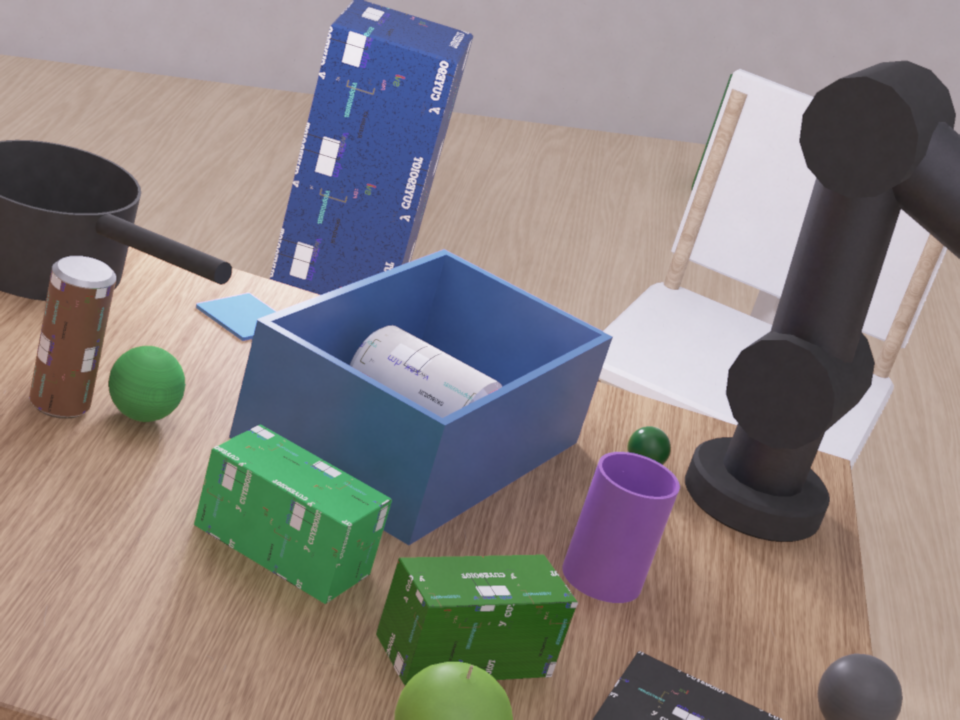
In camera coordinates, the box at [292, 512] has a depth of 137 centimeters.
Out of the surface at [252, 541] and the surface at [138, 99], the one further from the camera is the surface at [138, 99].
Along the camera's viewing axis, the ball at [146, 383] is 151 centimeters out.
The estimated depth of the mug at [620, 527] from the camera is 146 centimeters.
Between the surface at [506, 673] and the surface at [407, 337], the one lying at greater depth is the surface at [407, 337].
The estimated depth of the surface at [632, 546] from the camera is 147 centimeters.
